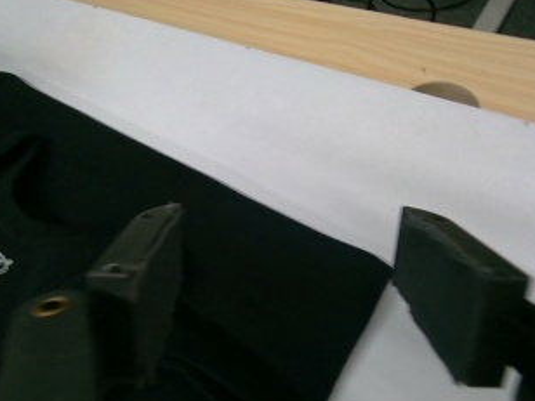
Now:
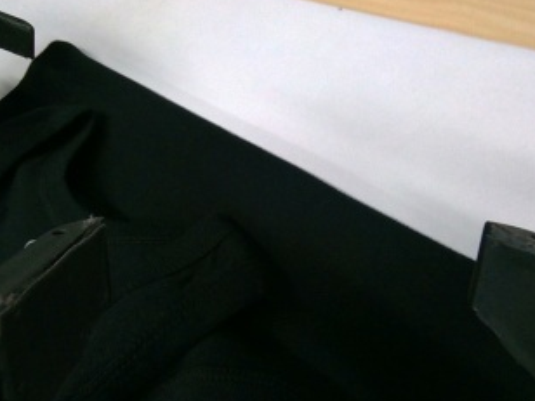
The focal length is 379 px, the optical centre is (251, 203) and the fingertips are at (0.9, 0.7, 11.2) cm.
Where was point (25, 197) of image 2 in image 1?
out of view
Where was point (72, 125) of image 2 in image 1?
[17, 148]
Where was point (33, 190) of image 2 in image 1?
out of view
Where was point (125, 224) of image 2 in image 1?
[67, 227]
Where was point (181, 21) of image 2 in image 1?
[116, 55]
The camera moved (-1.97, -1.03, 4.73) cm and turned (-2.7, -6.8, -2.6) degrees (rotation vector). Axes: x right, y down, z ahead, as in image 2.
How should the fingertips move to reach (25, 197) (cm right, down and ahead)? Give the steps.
In image 1: out of view, so can't triangulate
Estimated depth ≈ 21.7 cm
Right of the camera ≈ -13.1 cm
Down from the camera ≈ -0.3 cm
Offset = (right, down, depth) - fingertips = (-13.1, -0.3, 21.7) - (0.9, 0.7, 11.2) = (-14.0, -1.0, 10.5) cm
Would the fingertips close on that exact spot? no
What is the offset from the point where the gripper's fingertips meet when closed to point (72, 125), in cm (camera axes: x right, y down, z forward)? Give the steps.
In image 1: (17, 148)
Lens distortion: small
Corrected for the turn = (17, 148) rotated by (2.7, 6.8, 2.6) degrees = (76, 125)
Disparity in x = 76 - 72 = 4 px, too small to triangulate
Estimated depth ≈ 24.1 cm
Right of the camera = (x - centre x) * depth / focal length = (72 - 251) * 24.1 / 379 = -11.4 cm
Down from the camera = (y - centre y) * depth / focal length = (125 - 203) * 24.1 / 379 = -5.0 cm
Offset = (right, down, depth) - fingertips = (-11.4, -5.0, 24.1) - (0.9, 0.7, 11.2) = (-12.3, -5.7, 12.9) cm
Would the fingertips close on that exact spot? no
